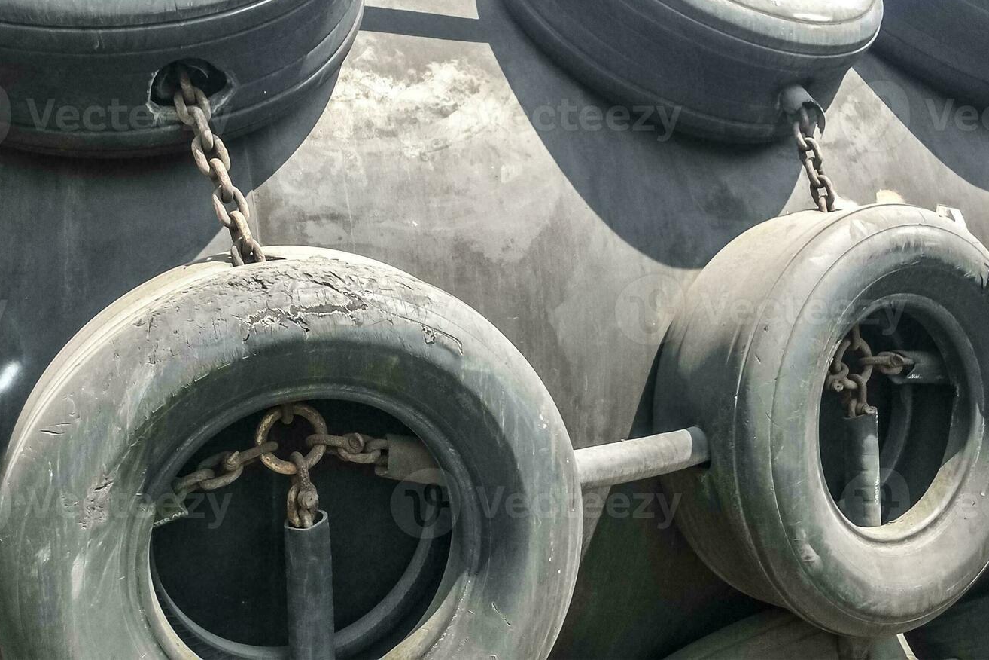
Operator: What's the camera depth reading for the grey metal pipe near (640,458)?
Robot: 10.8ft
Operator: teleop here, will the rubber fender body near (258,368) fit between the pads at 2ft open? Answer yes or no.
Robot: no
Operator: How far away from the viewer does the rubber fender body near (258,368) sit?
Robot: 9.2ft
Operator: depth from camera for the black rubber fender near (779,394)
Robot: 10.9ft
